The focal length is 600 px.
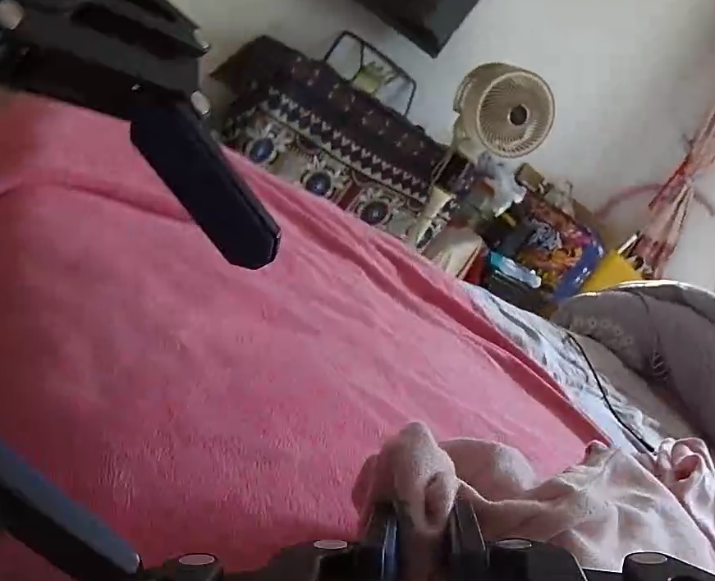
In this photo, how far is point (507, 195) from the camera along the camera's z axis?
203.4 cm

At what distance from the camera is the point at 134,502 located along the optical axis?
0.163m

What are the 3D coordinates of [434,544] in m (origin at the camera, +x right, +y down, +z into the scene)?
(0.015, 0.051, 0.117)

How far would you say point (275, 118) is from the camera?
1.455 meters

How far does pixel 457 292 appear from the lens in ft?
2.167

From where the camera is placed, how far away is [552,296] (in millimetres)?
2228

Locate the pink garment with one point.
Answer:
[584, 501]

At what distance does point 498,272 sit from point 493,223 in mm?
171

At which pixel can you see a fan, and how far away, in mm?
(506, 113), 1583 mm

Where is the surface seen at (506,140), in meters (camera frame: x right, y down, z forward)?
(0.401, -0.420, 1.629)

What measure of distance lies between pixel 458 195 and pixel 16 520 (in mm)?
1778

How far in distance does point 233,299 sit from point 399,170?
1445mm

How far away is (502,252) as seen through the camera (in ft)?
6.668

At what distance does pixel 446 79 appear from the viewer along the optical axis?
6.396 feet

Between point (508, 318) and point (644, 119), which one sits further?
point (644, 119)

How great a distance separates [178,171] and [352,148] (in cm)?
148.3

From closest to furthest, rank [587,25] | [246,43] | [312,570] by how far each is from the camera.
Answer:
1. [312,570]
2. [246,43]
3. [587,25]

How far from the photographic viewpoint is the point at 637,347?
3.602 feet

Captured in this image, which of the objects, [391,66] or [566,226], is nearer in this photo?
[391,66]
